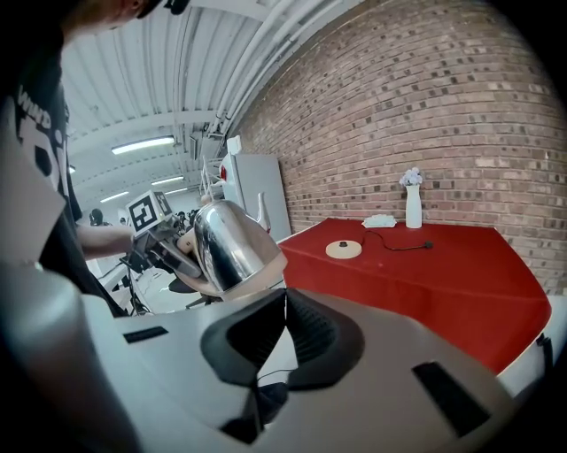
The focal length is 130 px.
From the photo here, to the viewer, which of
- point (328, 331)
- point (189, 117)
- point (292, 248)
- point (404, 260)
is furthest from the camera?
point (189, 117)

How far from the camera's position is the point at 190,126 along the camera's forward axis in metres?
2.18

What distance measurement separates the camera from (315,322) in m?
0.06

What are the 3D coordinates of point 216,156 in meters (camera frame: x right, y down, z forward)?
(-1.972, -1.946, 3.377)

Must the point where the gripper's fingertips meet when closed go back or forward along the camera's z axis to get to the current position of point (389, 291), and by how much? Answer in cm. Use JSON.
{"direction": "forward", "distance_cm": 23.0}

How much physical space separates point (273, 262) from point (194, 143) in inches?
142.44

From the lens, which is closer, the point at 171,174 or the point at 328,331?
the point at 328,331

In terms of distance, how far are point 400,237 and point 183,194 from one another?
18.677 feet

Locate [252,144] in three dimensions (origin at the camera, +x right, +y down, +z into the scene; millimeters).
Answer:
(-533, -1278, 1951)

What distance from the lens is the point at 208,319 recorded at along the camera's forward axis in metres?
0.05

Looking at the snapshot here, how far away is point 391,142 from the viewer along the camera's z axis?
62.9 centimetres

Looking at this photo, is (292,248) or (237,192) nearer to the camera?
(292,248)

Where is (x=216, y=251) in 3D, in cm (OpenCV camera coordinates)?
(-11.5, 4.8, 20.8)

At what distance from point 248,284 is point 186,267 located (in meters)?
0.13

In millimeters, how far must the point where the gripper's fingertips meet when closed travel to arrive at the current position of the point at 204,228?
181

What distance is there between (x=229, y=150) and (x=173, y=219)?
1.34m

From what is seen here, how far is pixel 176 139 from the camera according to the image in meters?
2.10

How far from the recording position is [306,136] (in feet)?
3.71

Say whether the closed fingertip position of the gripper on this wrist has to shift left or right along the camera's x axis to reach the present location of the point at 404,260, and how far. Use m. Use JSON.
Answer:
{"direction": "right", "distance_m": 0.435}

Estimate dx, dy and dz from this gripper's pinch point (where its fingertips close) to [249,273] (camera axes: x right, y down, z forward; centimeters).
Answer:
(-5.0, 2.8, 9.7)

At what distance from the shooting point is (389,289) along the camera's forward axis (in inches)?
13.24

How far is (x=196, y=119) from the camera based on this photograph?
182.9 centimetres

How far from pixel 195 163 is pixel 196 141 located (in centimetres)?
182.2

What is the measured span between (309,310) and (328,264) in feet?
1.65

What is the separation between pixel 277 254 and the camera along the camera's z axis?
0.25m

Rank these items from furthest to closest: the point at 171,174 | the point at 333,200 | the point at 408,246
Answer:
the point at 171,174 > the point at 333,200 > the point at 408,246

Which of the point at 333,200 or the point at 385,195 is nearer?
the point at 385,195
